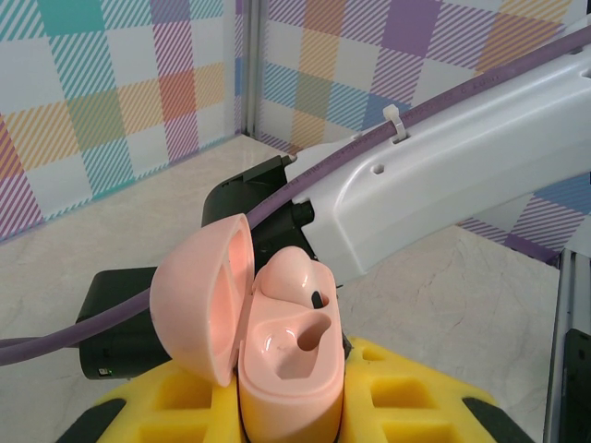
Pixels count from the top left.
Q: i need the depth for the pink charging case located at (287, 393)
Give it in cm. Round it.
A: 6cm
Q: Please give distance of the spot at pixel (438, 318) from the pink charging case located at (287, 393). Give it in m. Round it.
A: 0.50m
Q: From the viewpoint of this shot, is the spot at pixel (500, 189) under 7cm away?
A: No
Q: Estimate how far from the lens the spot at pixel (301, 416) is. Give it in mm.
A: 60mm
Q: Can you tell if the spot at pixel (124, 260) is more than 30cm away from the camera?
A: Yes
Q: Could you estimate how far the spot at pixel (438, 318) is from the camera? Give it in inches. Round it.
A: 20in
